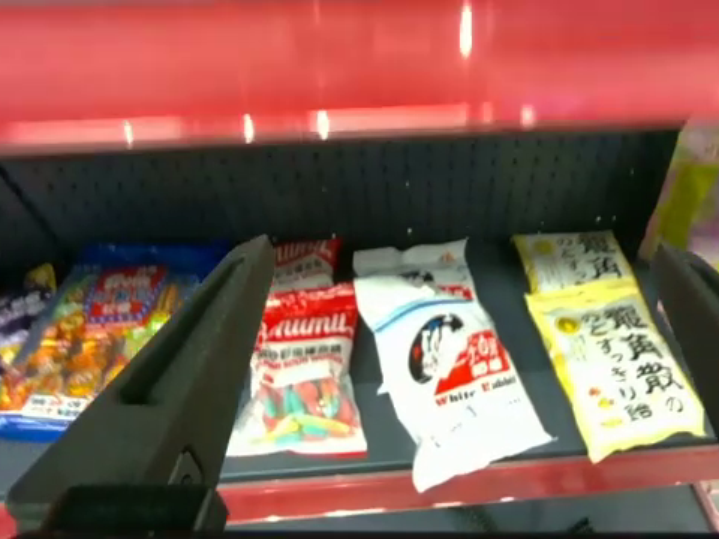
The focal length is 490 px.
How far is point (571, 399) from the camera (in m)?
0.467
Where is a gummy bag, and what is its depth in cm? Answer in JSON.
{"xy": [298, 418], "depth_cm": 43.9}
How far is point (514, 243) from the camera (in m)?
0.604
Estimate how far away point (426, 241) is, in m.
0.608
